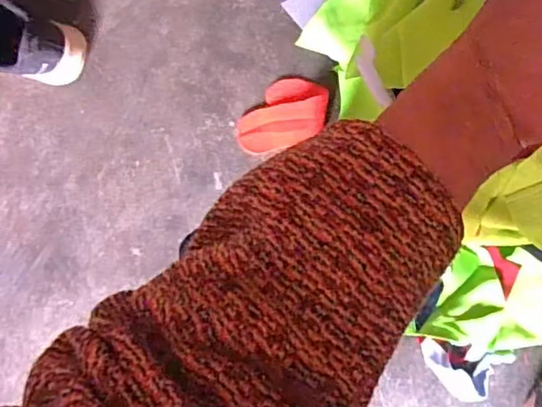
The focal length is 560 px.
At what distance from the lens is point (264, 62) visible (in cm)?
73.7

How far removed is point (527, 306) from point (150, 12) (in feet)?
2.01

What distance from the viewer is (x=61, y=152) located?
81.2cm

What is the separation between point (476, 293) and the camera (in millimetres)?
689

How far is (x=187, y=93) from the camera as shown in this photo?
0.77m

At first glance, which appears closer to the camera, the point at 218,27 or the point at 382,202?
the point at 382,202

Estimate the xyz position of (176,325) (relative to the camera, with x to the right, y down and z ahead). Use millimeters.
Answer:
(-37, 47, 237)

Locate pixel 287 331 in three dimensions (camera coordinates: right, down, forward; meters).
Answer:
(0.007, 0.050, 0.231)

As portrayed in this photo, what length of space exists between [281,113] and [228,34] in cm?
12.9

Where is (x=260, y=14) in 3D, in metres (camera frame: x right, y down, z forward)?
(-0.014, -0.252, 0.730)

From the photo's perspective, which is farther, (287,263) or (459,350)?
(459,350)

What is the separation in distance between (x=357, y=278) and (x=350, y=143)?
0.184ft

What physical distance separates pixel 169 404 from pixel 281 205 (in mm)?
85

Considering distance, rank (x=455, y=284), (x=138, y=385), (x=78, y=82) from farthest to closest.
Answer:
(x=78, y=82) > (x=455, y=284) > (x=138, y=385)

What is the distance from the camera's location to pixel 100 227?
80.8cm

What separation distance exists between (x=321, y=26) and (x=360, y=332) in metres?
0.55

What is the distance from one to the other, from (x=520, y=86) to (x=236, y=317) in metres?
0.15

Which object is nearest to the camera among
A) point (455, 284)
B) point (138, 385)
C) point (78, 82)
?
point (138, 385)

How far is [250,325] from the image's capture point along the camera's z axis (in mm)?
234

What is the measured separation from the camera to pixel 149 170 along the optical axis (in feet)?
2.60

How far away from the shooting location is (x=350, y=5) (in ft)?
2.25

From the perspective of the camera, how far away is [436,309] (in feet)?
2.26

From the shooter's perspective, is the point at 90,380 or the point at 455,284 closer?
the point at 90,380
